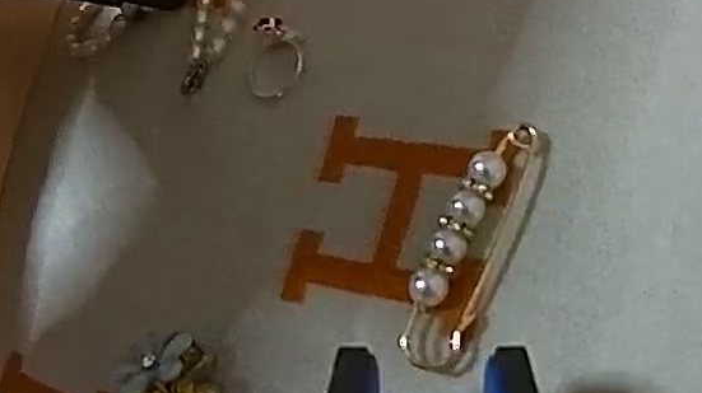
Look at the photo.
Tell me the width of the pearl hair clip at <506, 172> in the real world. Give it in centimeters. 1.6 centimeters
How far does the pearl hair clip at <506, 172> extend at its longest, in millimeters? 53 millimeters
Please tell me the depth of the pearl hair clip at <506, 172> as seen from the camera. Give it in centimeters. 16.0 centimeters
